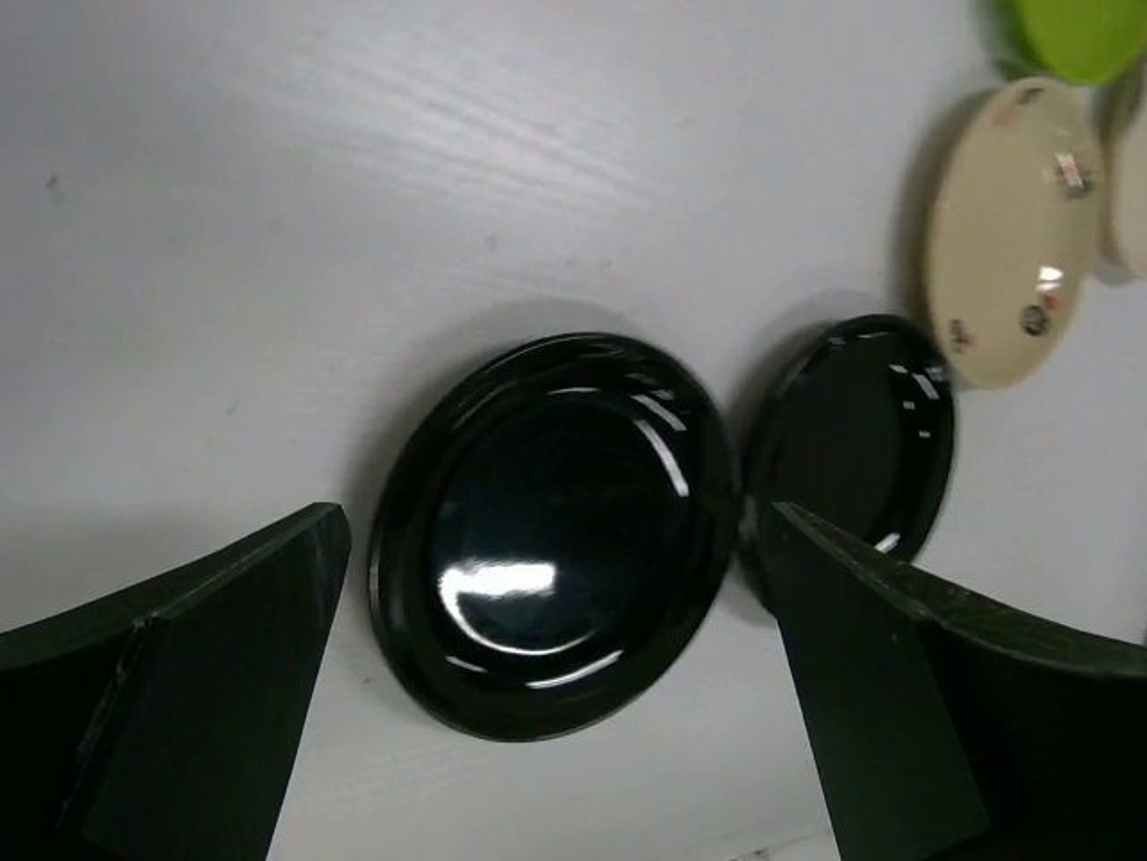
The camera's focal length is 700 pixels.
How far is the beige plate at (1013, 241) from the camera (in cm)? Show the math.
Actual size ≈ 15.3 cm
Edges: (968, 380), (1061, 84)
Size in pixels = √((1061 - 968)² + (380 - 84)²) = 310 px
Distance = focal length × actual size / size in pixels = 700 × 15.3 / 310 = 34.5 cm
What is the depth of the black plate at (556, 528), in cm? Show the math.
Actual size ≈ 14.5 cm
Edges: (457, 726), (647, 346)
Size in pixels = √((647 - 457)² + (726 - 346)²) = 425 px
Distance = focal length × actual size / size in pixels = 700 × 14.5 / 425 = 23.9 cm
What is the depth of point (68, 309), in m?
0.172
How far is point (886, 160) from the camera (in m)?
0.314
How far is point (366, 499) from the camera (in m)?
0.222
